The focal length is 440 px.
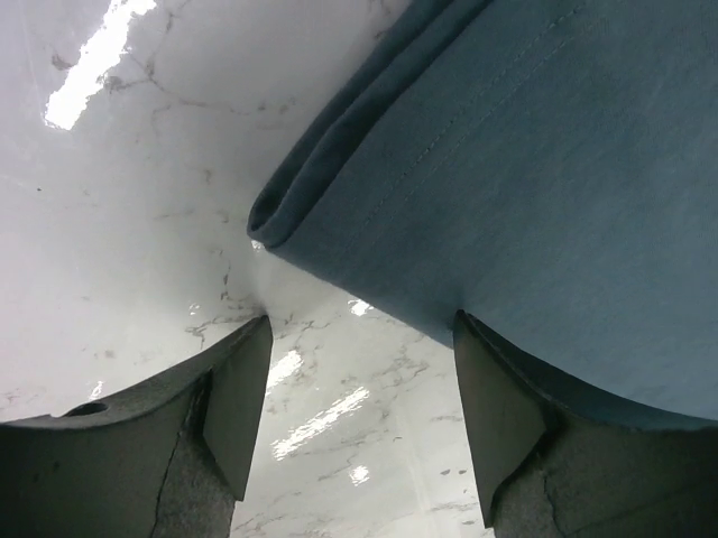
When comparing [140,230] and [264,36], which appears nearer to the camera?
[264,36]

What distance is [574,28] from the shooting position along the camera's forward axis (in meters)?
0.10

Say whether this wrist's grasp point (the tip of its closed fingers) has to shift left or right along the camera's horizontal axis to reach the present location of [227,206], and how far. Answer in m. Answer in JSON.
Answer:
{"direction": "left", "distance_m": 0.036}

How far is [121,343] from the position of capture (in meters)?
0.14

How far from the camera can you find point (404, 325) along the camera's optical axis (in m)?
0.17

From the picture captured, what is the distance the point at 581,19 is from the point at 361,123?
0.190 ft

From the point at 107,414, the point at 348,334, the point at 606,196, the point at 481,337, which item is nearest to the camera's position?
the point at 107,414

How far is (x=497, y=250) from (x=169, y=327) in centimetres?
11.0

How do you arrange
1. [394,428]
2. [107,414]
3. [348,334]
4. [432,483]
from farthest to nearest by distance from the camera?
[432,483], [394,428], [348,334], [107,414]

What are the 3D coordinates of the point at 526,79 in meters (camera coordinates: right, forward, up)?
(0.040, 0.109, 0.048)

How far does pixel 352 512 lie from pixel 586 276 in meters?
0.20

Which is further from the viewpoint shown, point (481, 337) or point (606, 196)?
point (606, 196)

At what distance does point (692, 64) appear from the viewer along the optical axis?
0.12 m

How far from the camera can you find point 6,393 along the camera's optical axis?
0.490 ft

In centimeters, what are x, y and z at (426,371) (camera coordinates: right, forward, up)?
(2.6, 18.6, -4.3)

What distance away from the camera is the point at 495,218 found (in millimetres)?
134

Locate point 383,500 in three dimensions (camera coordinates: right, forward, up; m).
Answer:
(0.010, 0.260, -0.137)

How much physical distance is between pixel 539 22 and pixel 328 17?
4.9 centimetres

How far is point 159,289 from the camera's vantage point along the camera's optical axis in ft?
0.44

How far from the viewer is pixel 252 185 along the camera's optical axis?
0.12m

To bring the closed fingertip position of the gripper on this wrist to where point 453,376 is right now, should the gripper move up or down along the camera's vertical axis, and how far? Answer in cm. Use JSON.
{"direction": "down", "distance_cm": 2.7}

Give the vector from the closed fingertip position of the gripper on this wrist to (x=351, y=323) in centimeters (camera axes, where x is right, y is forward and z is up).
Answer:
(-0.3, 0.9, 0.0)

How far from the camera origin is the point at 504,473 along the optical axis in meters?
0.09

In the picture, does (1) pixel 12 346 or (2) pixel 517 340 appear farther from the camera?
(2) pixel 517 340

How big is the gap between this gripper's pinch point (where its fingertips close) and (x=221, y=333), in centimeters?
4.8

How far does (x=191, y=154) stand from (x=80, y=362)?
88 millimetres

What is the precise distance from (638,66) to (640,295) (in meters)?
0.10
